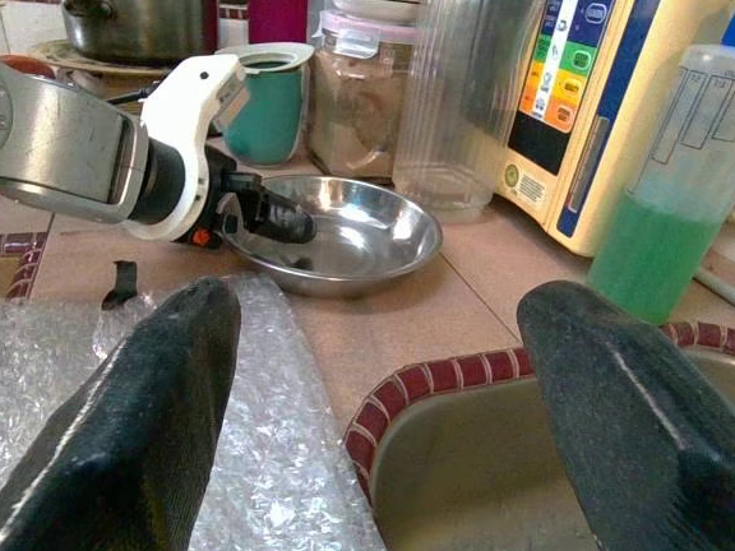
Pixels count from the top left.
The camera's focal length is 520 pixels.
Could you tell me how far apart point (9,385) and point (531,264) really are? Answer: 35.0 cm
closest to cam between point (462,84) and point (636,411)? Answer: Point (636,411)
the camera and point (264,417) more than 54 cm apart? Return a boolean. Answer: False
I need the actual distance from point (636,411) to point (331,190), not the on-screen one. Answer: 39.0 cm
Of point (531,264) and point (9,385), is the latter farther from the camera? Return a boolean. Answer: False
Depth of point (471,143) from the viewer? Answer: 42.8 cm
